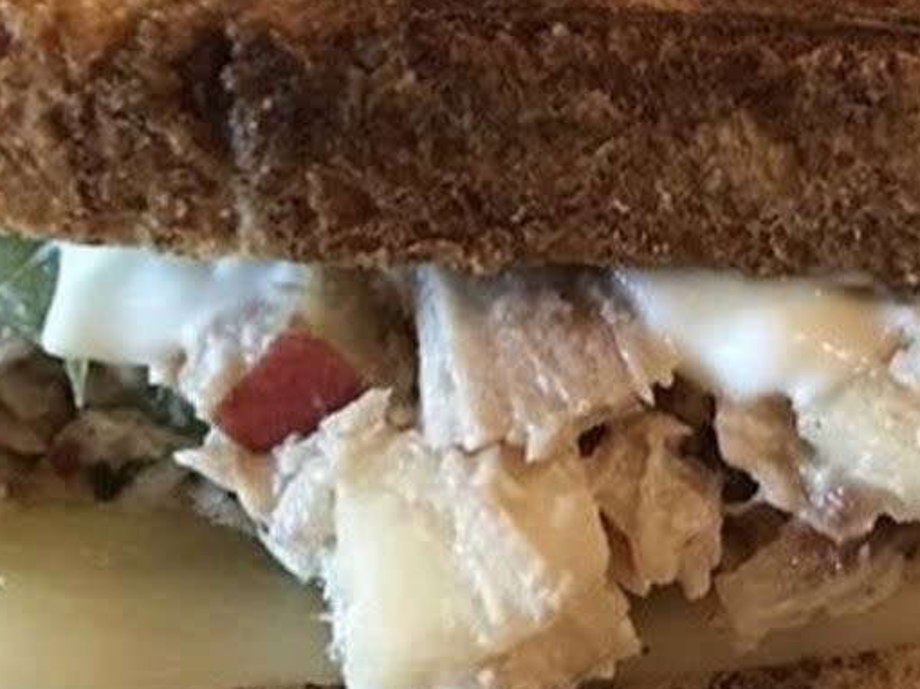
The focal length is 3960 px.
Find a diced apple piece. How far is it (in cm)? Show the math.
Pixel: (466, 588)
Endpoints: (334, 623), (608, 552)
Size in pixels = sqrt((608 - 334)**2 + (623 - 552)**2) = 283 px
Actual size ~ 2.0 cm
Depth = focal length * actual size / size in pixels = 3960 * 2.0 / 283 = 28.0 cm
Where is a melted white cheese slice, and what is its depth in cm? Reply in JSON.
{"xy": [271, 623], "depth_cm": 29.6}
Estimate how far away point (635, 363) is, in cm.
29.1
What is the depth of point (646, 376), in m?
0.29
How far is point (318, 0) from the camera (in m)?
0.29
